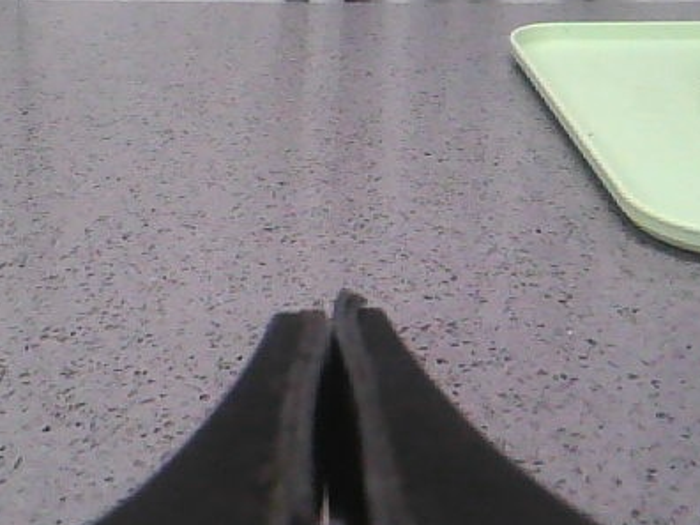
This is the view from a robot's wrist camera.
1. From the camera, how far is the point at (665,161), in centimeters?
roughly 38.6 centimeters
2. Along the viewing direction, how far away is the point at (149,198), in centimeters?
roughly 34.9 centimeters
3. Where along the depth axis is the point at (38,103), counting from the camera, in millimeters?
roughly 440 millimeters
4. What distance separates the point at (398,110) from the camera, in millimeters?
roughly 438 millimeters
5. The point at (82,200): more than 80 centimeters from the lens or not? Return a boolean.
false
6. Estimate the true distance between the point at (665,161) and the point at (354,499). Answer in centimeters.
roughly 33.5 centimeters
